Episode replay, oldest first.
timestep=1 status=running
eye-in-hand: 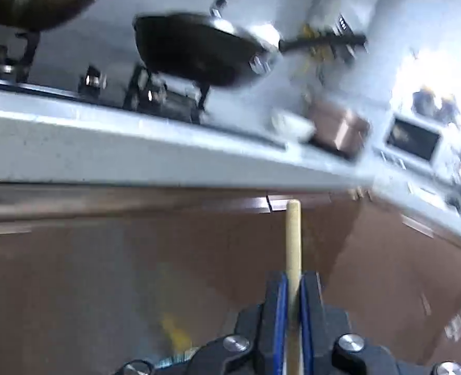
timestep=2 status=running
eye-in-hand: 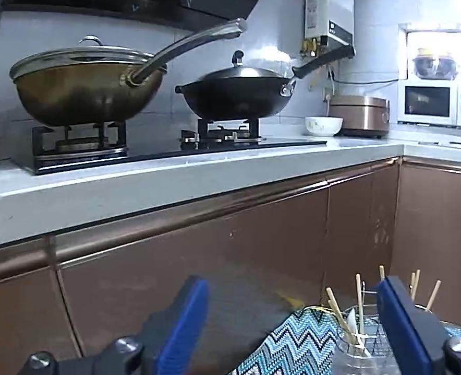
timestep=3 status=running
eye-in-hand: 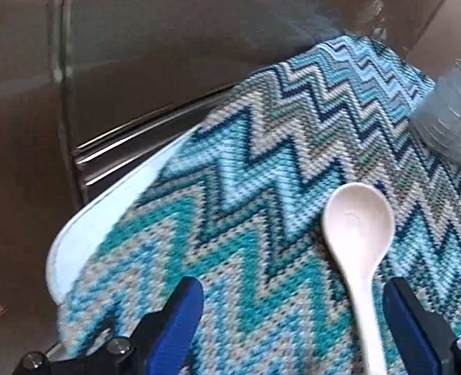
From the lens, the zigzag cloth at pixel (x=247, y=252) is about 16.8 centimeters away.
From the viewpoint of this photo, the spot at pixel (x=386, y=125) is 30.1 centimeters away.
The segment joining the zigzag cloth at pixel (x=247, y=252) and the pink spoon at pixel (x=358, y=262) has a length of 6.6 centimeters.
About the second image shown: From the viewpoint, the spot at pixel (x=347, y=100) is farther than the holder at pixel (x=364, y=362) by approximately 112.0 centimeters.
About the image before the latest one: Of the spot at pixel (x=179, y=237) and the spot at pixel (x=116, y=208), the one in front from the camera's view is the spot at pixel (x=116, y=208).
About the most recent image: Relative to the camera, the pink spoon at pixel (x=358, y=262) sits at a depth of 17.2 centimeters.
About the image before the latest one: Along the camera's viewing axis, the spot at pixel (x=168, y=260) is 39.7 centimeters out.
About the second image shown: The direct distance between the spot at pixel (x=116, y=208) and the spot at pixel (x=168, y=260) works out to 10.4 centimeters.
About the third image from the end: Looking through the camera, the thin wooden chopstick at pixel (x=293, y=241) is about 12.5 centimeters away.
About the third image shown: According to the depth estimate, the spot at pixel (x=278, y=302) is 15.4 centimeters from the camera.
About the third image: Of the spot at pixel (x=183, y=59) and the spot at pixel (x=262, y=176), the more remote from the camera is the spot at pixel (x=183, y=59).
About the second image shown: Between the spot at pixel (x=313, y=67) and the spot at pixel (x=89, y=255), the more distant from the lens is the spot at pixel (x=313, y=67).
